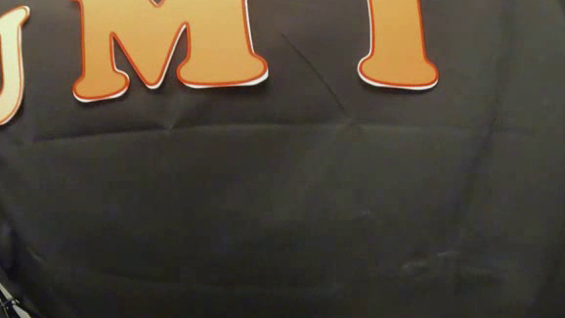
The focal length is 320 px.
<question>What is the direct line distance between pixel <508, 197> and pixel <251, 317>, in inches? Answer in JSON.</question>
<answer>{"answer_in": 26.9}</answer>
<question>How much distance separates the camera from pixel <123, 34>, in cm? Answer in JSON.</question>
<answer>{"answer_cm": 50.6}</answer>
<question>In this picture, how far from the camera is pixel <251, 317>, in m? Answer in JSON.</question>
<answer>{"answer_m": 0.664}</answer>
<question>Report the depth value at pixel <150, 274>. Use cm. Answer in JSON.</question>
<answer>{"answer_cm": 65.1}</answer>
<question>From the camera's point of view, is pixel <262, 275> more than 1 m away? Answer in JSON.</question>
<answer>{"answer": false}</answer>
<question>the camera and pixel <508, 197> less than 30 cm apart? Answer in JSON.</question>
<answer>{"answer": false}</answer>
